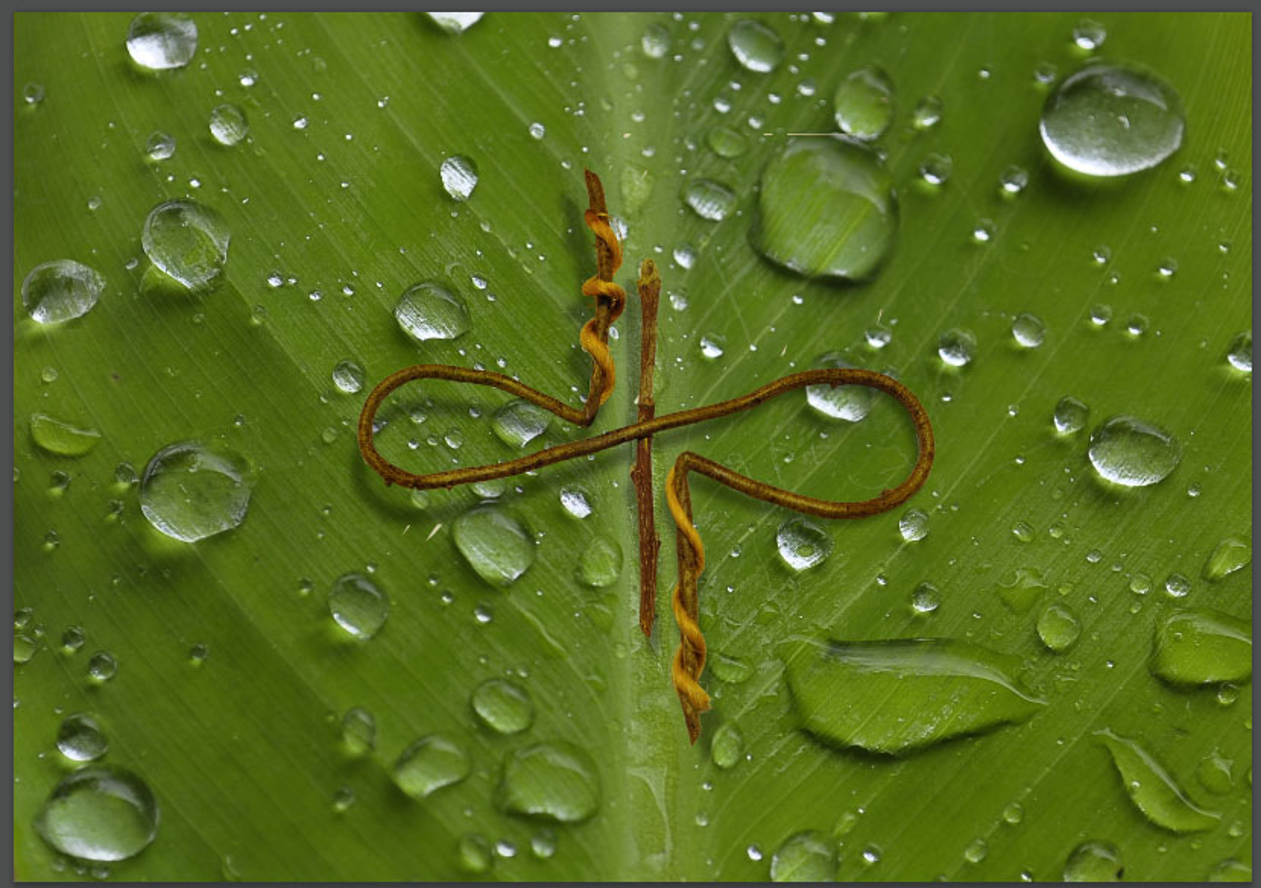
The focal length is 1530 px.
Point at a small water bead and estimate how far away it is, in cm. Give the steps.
Position in the image: (825, 210)
Endpoints: (769, 161), (883, 260)
Apparent span = √((883 − 769)² + (260 − 161)²) = 151 px
True span ≈ 1.2 cm
Distance = focal length × true span / apparent span = 1530 × 1.2 / 151 = 12.2 cm
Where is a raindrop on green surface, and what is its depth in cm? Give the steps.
Position in the image: (1112, 120)
Endpoints: (1038, 126), (1181, 116)
Apparent span = √((1181 − 1038)² + (126 − 116)²) = 143 px
True span ≈ 1.1 cm
Distance = focal length × true span / apparent span = 1530 × 1.1 / 143 = 11.8 cm
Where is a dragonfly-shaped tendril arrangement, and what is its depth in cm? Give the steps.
Position in the image: (641, 434)
Endpoints: (400, 371), (892, 507)
Apparent span = √((892 − 400)² + (507 − 371)²) = 510 px
True span ≈ 3.9 cm
Distance = focal length × true span / apparent span = 1530 × 3.9 / 510 = 11.7 cm
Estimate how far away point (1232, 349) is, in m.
0.12
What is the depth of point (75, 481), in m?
0.12
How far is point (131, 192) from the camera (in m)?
0.12
